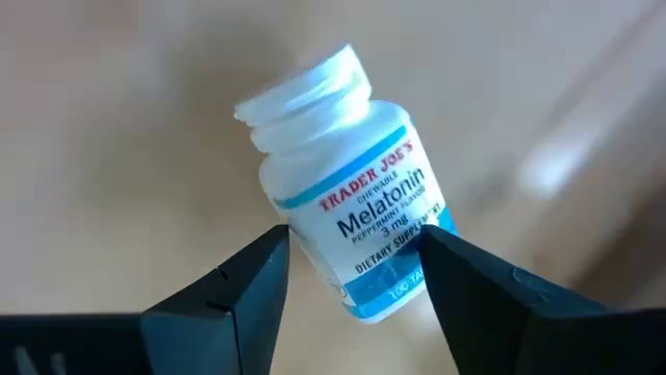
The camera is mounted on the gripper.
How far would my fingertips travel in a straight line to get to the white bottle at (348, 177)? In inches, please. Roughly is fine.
1 in.

